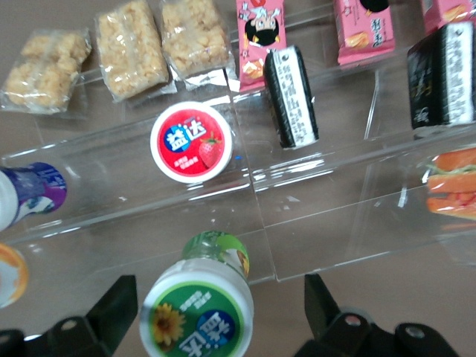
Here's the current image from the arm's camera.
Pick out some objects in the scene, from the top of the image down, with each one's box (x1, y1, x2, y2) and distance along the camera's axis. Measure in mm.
1. pink snack packet: [237, 0, 287, 91]; 284 mm
2. pink snack packet: [334, 0, 395, 65]; 282 mm
3. packaged sandwich: [96, 0, 169, 101]; 311 mm
4. packaged sandwich: [160, 0, 234, 80]; 300 mm
5. clear plastic display rack: [0, 0, 476, 332]; 359 mm
6. black snack package: [408, 22, 476, 134]; 212 mm
7. packaged sandwich: [0, 29, 91, 115]; 305 mm
8. black snack package: [264, 46, 318, 149]; 212 mm
9. red round gum container: [150, 101, 233, 184]; 191 mm
10. packaged sandwich: [426, 147, 476, 219]; 191 mm

